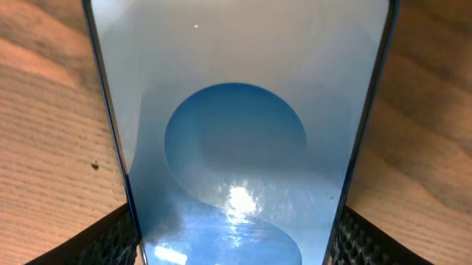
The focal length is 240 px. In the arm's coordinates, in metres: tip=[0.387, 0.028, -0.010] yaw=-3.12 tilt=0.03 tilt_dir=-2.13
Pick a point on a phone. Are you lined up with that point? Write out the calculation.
Phone: at (240, 77)
Going straight down, the gripper lands at: (235, 217)
Offset right in the image ≈ 0.000 m
Offset up in the image ≈ 0.056 m
Image right, in the arm's axes = (cos(yaw), sin(yaw)) = (cos(-3.12), sin(-3.12)) = (-1.000, -0.022)
Image up, in the arm's axes = (-sin(yaw), cos(yaw)) = (0.022, -1.000)
Move = offset right × image right + offset up × image up = 0.000 × (-1.000, -0.022) + 0.056 × (0.022, -1.000) = (0.001, -0.056) m
Goal = tip + move = (0.387, 0.028) + (0.001, -0.056) = (0.388, -0.028) m
Length of the move = √(0.001² + (-0.056)²) = 0.056 m
Lined up (within 0.02 m)? 0.056 ≥ 0.02, so no
